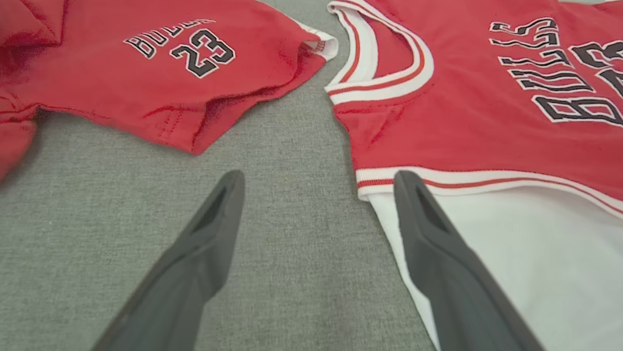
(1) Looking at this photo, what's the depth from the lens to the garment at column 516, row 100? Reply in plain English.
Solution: Looking through the camera, the garment at column 516, row 100 is about 25.0 centimetres away.
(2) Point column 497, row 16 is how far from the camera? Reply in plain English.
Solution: The depth of point column 497, row 16 is 34.5 centimetres.
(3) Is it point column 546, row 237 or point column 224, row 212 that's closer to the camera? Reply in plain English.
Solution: Weighing point column 546, row 237 against point column 224, row 212 for camera distance, the nearer is point column 224, row 212.
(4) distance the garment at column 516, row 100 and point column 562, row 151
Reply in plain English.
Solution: The real-world distance between the garment at column 516, row 100 and point column 562, row 151 is approximately 4.8 centimetres.
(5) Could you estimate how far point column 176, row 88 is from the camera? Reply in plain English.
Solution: The depth of point column 176, row 88 is 22.0 centimetres.
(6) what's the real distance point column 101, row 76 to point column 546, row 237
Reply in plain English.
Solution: The 3D distance between point column 101, row 76 and point column 546, row 237 comes to 25.4 centimetres.
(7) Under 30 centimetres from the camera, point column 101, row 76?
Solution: yep
